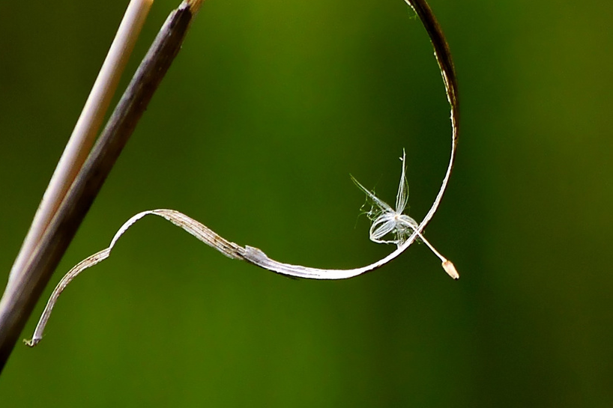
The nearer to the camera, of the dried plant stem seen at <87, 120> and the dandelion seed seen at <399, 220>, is the dried plant stem.
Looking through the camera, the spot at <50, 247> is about 8.3 centimetres away.
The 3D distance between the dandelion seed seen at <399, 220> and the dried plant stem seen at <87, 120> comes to 4.2 centimetres.
